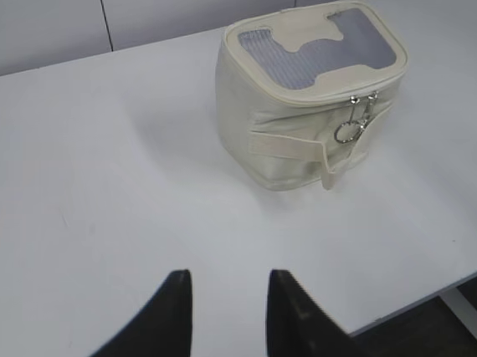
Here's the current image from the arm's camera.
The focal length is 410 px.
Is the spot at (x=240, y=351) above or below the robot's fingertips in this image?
below
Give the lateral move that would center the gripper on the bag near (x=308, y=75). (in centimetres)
right: 8.1
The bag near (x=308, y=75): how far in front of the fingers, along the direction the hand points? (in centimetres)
31.3
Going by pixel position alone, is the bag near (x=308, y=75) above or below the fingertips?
above
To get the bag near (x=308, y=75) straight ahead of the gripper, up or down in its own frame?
up
